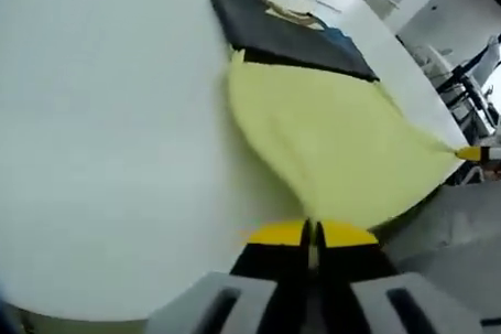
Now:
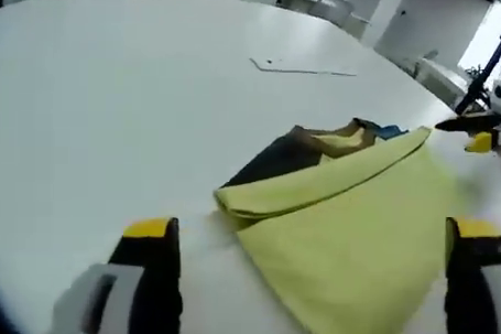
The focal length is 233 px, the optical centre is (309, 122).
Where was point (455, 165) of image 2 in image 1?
[391, 85]
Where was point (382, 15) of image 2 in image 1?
[411, 3]
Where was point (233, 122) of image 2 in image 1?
out of view
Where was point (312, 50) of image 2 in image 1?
out of view
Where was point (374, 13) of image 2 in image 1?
out of view
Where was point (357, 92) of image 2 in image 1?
[329, 14]
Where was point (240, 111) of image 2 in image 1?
out of view
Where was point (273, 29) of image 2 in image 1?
out of view
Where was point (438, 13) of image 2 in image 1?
[467, 19]
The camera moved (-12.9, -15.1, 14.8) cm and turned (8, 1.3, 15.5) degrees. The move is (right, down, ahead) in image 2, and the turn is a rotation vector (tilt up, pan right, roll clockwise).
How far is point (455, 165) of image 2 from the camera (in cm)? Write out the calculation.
Match in image 1: (391, 85)
Lens distortion: too large to triangulate
Estimated depth ≈ 39.7 cm
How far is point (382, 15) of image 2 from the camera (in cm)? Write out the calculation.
Match in image 1: (411, 3)
Lens distortion: too large to triangulate
Estimated depth ≈ 412.4 cm
